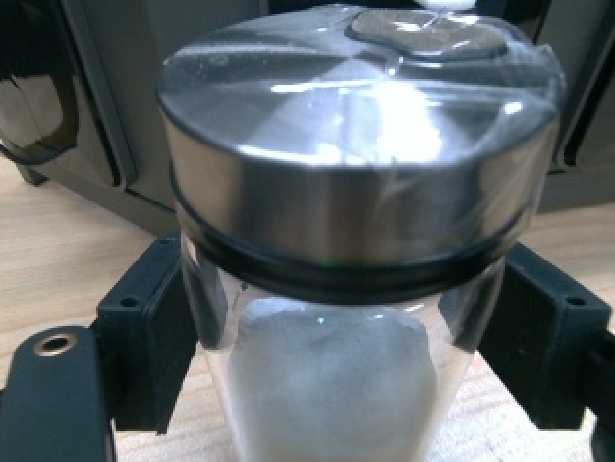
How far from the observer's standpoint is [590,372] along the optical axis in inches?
2.71

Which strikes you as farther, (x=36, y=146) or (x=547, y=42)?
(x=36, y=146)

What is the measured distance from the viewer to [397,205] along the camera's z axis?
0.047m

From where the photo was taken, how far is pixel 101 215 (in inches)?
7.41

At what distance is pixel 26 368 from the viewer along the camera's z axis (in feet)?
0.177

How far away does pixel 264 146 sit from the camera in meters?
0.046

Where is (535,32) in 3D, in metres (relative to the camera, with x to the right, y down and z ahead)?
(0.055, -0.048, 0.106)

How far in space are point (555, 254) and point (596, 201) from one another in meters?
0.044

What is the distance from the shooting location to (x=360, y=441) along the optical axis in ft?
0.212

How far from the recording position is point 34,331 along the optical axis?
0.464ft

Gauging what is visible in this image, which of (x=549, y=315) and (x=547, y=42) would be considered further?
(x=547, y=42)

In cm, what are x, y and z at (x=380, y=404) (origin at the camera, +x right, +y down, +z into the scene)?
(1.0, 2.5, 6.2)

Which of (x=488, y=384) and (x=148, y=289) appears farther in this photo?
(x=488, y=384)

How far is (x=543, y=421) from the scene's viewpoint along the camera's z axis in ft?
0.246

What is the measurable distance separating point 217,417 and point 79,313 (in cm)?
6.6

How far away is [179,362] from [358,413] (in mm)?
36

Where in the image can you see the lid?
(356,122)

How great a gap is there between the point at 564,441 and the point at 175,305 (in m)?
0.110
